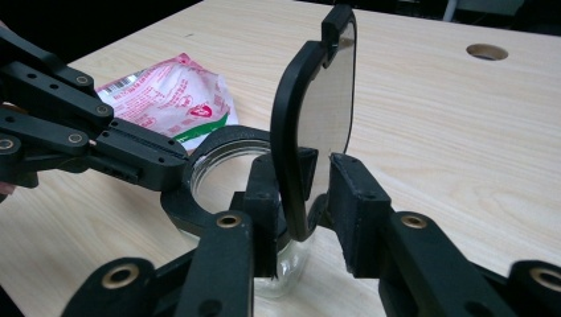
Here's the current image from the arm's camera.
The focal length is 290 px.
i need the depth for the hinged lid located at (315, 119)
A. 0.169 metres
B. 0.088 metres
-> B. 0.088 metres
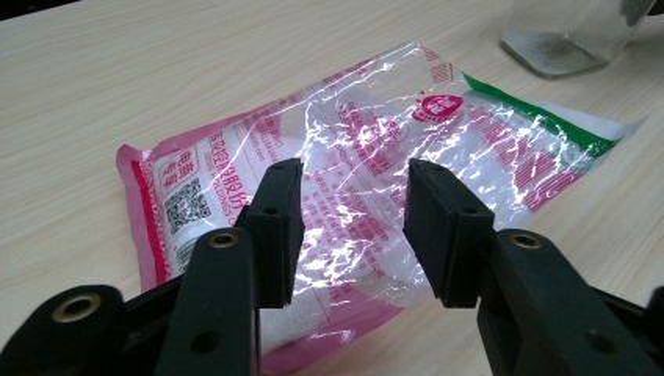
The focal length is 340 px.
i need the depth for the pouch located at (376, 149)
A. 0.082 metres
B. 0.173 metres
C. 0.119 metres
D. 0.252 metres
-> B. 0.173 metres
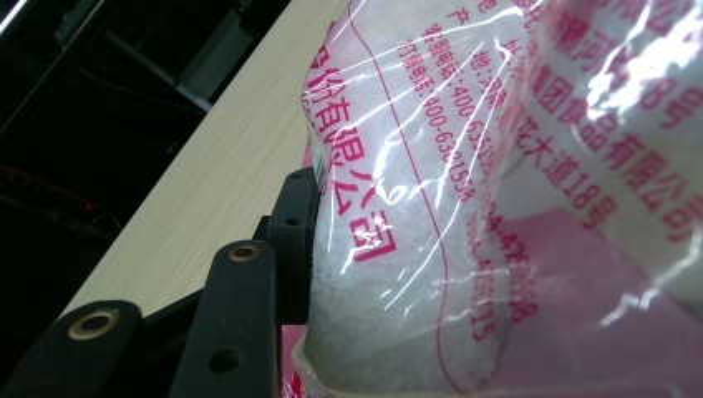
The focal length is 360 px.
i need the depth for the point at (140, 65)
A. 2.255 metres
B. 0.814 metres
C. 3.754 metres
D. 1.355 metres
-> D. 1.355 metres
